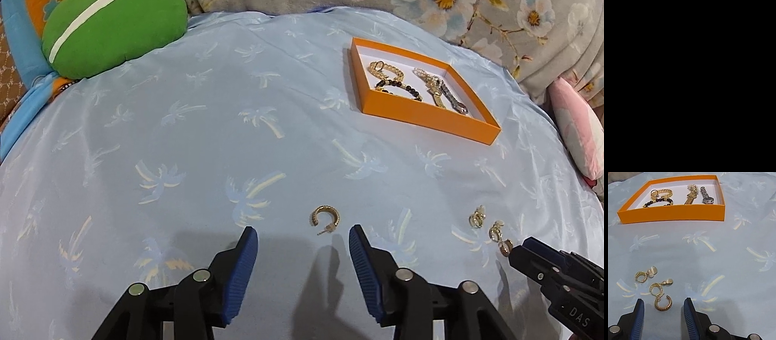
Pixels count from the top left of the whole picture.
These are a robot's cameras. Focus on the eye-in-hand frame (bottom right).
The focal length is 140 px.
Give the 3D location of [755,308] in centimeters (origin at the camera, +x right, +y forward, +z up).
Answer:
(6.8, 12.4, -5.1)

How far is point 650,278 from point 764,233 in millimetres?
191

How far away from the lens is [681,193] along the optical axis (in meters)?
0.336

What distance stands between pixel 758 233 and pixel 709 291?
0.137m

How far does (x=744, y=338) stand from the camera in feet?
0.244

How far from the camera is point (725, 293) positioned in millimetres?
139

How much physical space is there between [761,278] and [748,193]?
0.268 meters

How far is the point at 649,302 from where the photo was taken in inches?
5.31

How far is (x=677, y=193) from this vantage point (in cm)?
33.9

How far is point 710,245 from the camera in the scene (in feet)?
0.636

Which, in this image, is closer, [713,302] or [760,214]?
[713,302]

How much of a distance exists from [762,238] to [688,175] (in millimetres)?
288

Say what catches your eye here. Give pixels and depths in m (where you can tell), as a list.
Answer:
- silver watch (707, 196): 0.303 m
- textured gold hoop earring (663, 303)
- dark beaded bracelet (659, 201)
- orange box (672, 216): 0.239 m
- gold watch (691, 196): 0.308 m

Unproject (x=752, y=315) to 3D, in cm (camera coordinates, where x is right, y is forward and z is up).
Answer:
(6.2, 11.9, -5.6)

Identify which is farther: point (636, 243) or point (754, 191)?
point (754, 191)

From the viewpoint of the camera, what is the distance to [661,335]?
0.110m

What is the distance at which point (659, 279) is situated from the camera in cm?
15.6

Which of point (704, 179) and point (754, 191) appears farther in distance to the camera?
point (704, 179)
